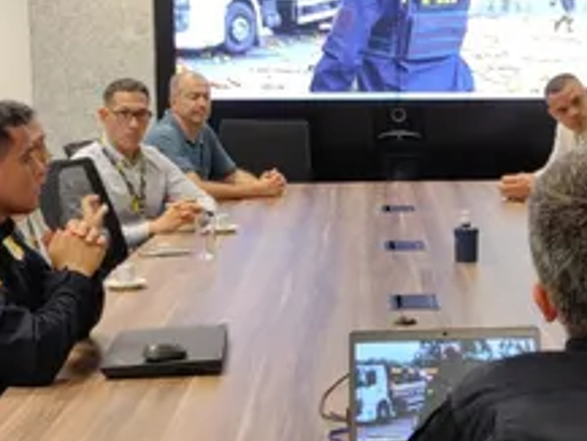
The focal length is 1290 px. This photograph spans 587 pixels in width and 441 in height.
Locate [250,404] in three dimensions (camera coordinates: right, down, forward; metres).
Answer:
(-0.08, 0.35, 2.50)

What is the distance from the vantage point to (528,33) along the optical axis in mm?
7929

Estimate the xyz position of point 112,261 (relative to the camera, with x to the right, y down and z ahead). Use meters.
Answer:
(-0.59, 0.13, 4.44)

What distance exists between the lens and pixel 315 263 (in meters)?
4.01

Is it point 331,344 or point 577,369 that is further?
point 331,344

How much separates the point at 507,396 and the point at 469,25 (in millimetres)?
6696

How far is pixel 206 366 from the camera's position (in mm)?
2756

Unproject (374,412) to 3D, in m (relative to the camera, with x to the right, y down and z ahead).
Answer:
(0.14, 0.32, 2.19)

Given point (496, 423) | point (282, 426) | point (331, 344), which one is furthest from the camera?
point (331, 344)

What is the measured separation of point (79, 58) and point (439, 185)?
286 cm

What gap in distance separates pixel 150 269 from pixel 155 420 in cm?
159

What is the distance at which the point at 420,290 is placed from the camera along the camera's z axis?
3.54m

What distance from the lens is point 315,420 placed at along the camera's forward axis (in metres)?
2.37

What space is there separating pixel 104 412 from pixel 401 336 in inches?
22.4

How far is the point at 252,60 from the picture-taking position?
8.03 meters

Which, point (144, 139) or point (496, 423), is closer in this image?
point (496, 423)

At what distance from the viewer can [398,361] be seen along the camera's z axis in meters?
2.34

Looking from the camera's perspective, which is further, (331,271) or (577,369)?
(331,271)

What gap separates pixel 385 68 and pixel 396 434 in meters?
6.06

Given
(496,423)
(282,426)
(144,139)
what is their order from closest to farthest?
(496,423)
(282,426)
(144,139)

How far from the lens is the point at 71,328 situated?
274 cm

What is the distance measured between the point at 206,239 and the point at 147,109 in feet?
2.81

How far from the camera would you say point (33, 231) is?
4621 millimetres
